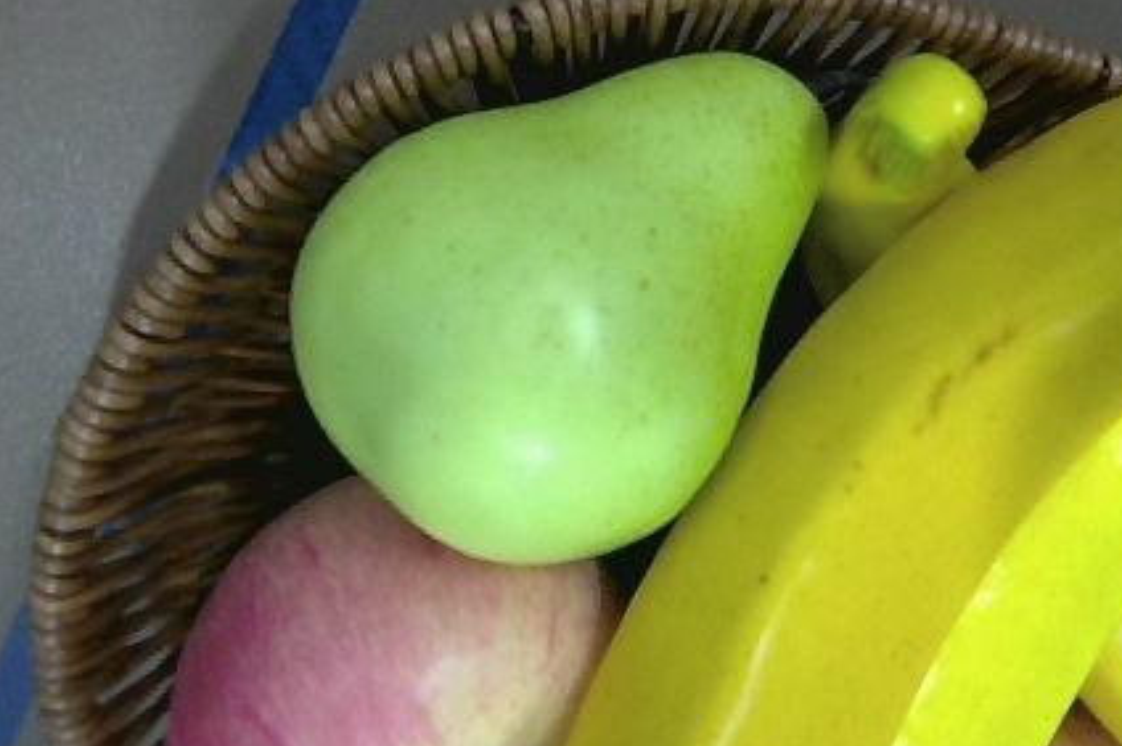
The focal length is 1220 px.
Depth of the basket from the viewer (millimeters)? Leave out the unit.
210
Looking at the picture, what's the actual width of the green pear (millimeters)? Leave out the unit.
66
